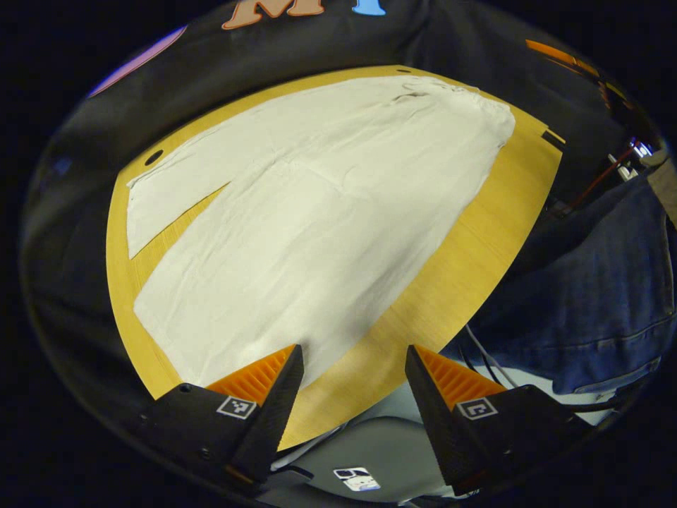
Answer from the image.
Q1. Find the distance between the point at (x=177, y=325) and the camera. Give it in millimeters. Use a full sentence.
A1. Looking through the camera, the point at (x=177, y=325) is about 173 mm away.

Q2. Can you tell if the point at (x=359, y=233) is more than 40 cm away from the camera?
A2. no

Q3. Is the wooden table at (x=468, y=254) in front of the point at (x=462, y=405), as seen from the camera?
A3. no

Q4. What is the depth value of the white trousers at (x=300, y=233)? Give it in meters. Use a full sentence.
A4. The estimated depth of the white trousers at (x=300, y=233) from the camera is 0.205 m.

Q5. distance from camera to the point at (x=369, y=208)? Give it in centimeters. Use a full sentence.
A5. The estimated depth of the point at (x=369, y=208) from the camera is 21.4 cm.

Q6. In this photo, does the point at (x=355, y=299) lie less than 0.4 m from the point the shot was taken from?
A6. yes

